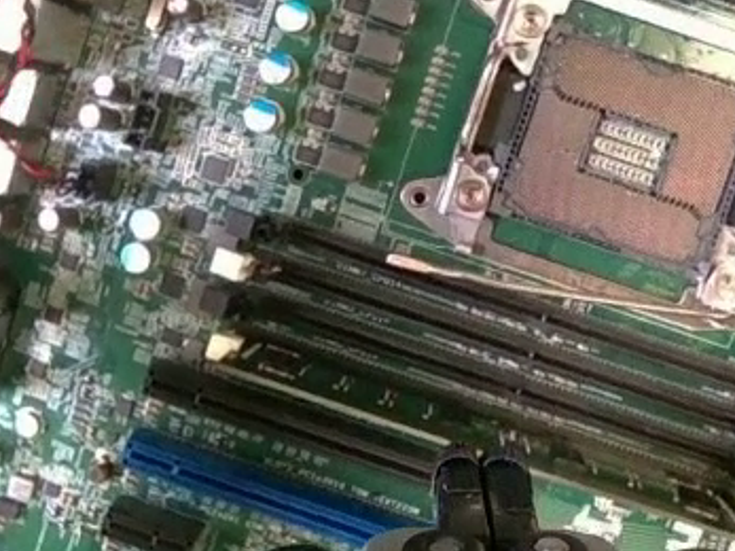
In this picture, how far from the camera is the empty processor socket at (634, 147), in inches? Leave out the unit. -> 8.3
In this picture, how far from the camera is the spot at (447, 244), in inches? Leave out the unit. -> 8.6
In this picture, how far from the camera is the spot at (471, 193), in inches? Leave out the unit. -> 8.3
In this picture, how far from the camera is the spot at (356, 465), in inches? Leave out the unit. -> 8.8
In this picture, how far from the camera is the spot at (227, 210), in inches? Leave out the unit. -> 8.8
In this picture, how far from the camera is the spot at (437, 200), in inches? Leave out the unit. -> 8.5
